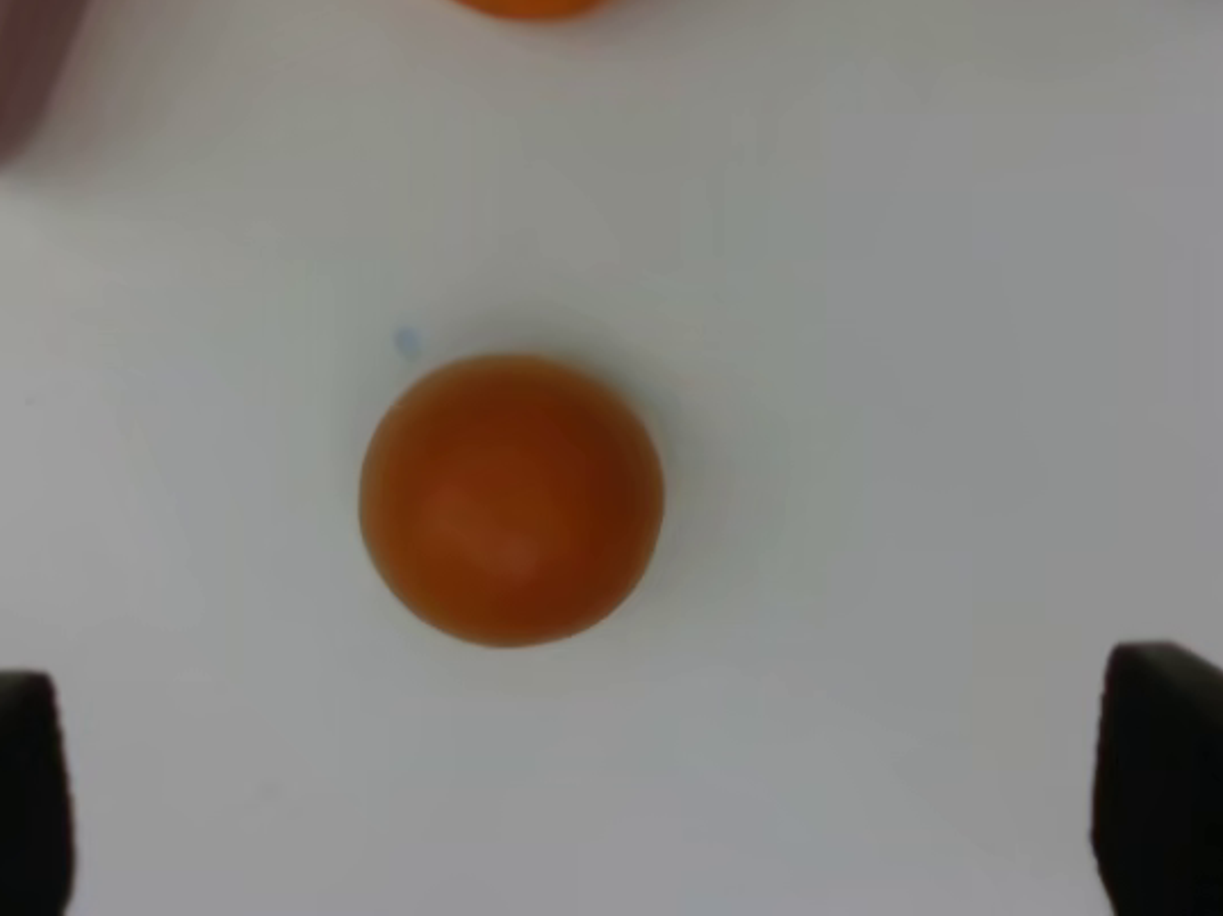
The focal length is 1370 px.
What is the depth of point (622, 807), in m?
0.333
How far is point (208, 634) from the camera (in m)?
0.325
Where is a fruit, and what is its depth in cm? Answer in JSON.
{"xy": [509, 497], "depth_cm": 27.8}
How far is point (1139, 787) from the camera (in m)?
0.110
